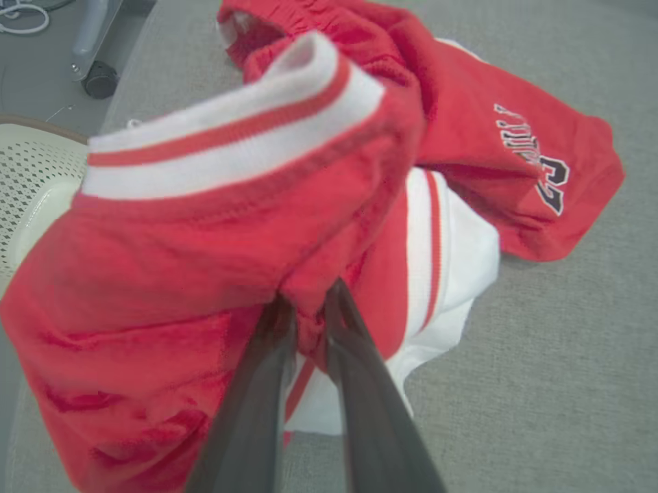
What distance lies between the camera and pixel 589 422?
0.172 meters

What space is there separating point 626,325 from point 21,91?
97.0 centimetres

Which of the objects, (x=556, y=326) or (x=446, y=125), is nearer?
(x=446, y=125)

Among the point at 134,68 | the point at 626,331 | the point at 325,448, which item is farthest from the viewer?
the point at 134,68

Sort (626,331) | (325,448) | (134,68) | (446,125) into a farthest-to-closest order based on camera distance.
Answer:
(134,68) → (626,331) → (325,448) → (446,125)

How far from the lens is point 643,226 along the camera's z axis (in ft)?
0.660

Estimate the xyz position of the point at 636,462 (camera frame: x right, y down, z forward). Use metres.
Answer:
(0.165, 0.116, 0.170)

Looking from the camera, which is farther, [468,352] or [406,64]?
[468,352]

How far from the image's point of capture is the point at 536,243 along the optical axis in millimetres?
170

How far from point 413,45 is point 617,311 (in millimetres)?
179

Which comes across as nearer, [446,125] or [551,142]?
[446,125]

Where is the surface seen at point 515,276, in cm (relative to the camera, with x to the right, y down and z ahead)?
(10.2, 1.6, 18.5)

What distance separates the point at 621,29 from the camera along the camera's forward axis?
0.257m

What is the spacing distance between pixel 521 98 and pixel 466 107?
7.0cm

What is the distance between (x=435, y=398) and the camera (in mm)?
169

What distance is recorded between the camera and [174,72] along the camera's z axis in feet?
0.707

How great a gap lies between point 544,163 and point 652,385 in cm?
13.7

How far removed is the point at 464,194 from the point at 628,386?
141 mm

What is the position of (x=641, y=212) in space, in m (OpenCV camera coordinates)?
(0.190, -0.021, 0.204)

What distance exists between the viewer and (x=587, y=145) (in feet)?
0.592

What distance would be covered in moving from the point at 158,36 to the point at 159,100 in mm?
56

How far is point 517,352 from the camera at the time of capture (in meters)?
0.176

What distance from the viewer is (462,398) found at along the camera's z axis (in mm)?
170
